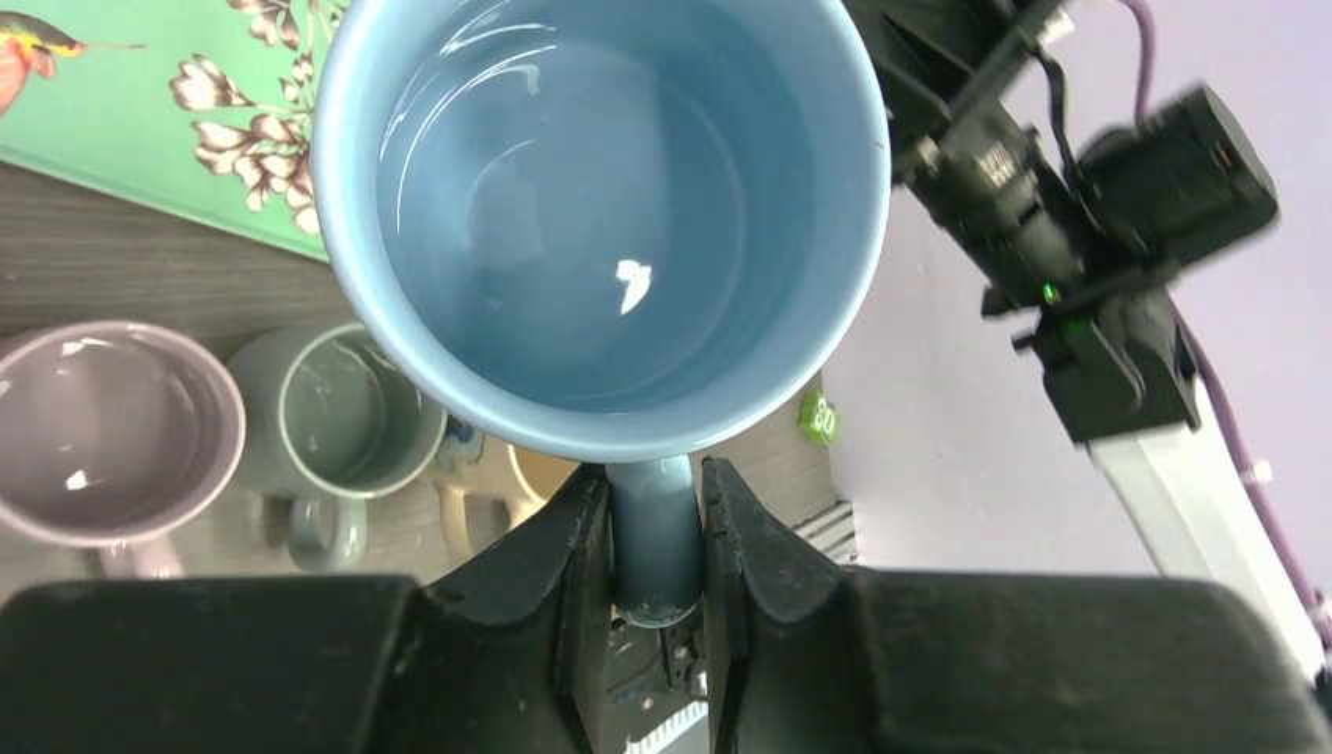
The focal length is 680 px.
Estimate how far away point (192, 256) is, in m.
0.365
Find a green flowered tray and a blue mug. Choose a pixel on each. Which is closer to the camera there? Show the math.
Green flowered tray: pixel (154, 87), depth ~ 35.2 cm
Blue mug: pixel (599, 165), depth ~ 13.2 cm
Compare the depths: 13.2 < 35.2
Closer: blue mug
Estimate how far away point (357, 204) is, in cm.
9.2
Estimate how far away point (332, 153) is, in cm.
8.7
